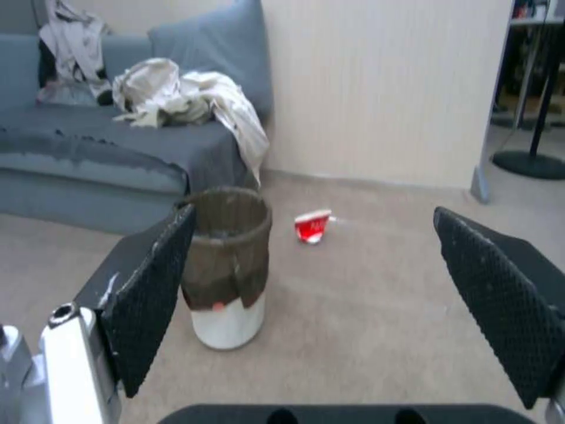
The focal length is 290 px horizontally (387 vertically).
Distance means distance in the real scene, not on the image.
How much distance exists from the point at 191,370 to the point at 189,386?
0.119 feet

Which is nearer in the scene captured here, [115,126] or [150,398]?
[150,398]

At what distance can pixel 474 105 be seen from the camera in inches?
55.70

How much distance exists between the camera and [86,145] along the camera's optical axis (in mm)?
1060

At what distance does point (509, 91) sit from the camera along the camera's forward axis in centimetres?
340.4

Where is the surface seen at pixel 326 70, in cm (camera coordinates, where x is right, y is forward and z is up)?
(23.1, 151.1, 57.0)

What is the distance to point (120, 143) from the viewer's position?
3.408 ft

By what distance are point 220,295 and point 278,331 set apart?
0.21 metres

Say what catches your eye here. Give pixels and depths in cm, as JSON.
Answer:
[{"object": "trash can", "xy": [229, 265], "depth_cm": 62.7}]

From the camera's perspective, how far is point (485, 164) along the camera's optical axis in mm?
1870

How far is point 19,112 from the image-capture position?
140.9 cm

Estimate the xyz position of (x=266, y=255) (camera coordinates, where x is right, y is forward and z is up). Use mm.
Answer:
(-38, 700, -73)

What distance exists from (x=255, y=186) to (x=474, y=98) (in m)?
1.13

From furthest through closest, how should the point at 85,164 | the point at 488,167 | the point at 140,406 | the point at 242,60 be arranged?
the point at 488,167
the point at 242,60
the point at 85,164
the point at 140,406

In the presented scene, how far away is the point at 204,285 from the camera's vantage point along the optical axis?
64.1 centimetres

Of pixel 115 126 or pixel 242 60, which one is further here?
pixel 242 60

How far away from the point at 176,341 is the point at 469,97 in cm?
152.1

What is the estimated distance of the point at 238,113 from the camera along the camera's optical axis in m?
1.32
